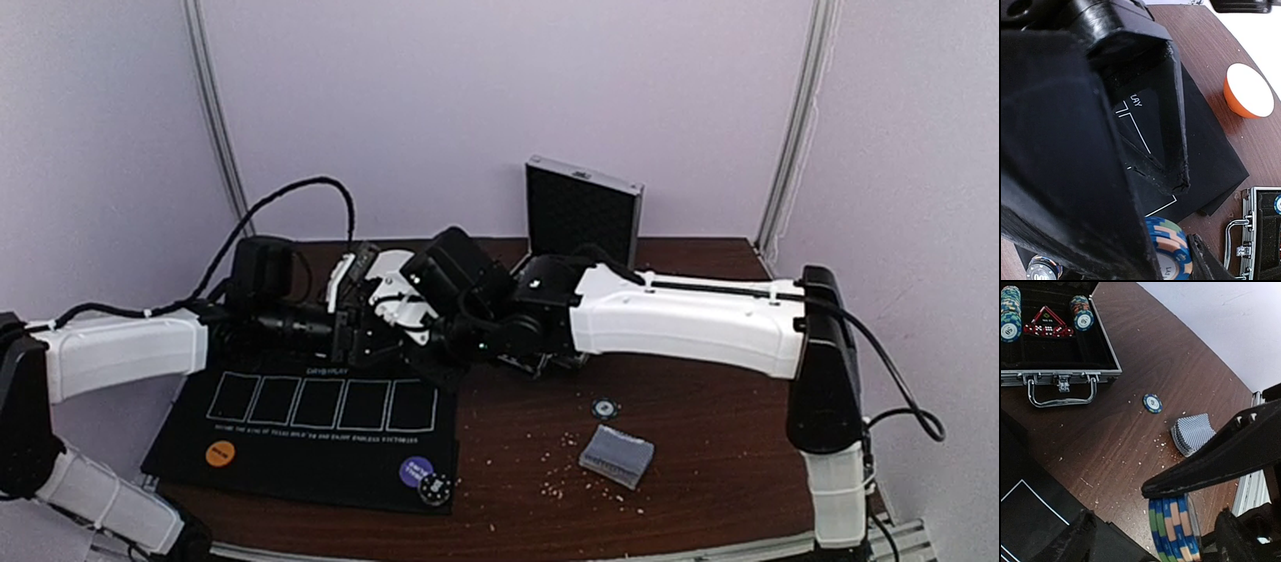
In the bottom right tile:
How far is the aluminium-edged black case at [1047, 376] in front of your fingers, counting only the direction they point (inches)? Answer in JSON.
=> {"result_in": 8}
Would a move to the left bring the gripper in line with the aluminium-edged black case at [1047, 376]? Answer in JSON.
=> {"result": true}
